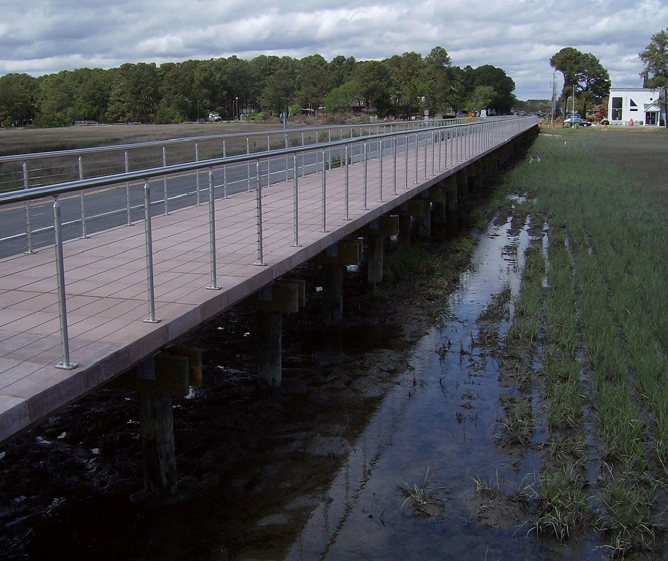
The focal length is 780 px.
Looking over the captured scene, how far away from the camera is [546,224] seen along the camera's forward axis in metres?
20.9

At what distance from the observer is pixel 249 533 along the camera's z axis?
20.1ft

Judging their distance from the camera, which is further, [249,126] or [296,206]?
[249,126]

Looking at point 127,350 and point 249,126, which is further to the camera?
point 249,126

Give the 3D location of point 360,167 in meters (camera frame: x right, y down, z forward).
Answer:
(0.67, -2.80, 19.23)

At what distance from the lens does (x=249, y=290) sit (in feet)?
23.3

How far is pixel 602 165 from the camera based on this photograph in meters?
37.1

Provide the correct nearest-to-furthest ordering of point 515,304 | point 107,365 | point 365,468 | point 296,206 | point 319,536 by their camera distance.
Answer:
point 107,365
point 319,536
point 365,468
point 296,206
point 515,304

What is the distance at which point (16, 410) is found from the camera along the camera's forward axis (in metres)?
4.30

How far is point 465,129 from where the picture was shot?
2652cm

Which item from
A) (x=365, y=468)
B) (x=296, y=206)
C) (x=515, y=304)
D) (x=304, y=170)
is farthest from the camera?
(x=304, y=170)

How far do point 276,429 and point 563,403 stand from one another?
2.99 meters

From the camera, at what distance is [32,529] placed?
20.1ft

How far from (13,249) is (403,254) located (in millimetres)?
7746

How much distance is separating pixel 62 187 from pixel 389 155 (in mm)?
17727

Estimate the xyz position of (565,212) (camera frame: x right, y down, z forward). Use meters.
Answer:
(6.51, -1.90, 21.91)

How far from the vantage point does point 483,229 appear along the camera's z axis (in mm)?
20562

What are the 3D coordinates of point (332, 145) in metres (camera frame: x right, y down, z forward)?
(-0.01, -1.71, 9.83)

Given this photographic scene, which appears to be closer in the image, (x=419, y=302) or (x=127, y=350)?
(x=127, y=350)

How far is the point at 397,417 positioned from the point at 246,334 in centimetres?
365

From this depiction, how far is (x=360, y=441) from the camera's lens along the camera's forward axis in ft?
25.6

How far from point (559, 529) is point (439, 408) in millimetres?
2757

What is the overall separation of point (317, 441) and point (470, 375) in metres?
2.73
